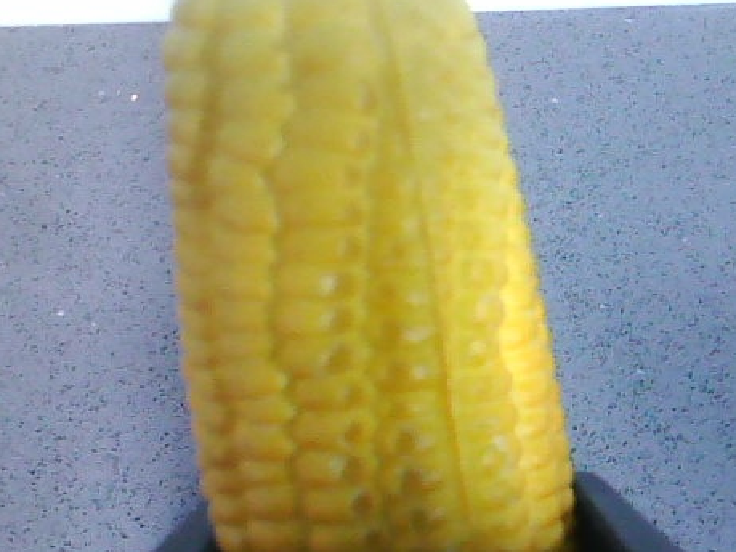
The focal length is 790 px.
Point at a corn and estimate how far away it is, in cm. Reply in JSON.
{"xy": [369, 365], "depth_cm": 8.5}
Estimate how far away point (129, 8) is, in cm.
46.4
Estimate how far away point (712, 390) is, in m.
0.403
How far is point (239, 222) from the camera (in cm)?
8.3
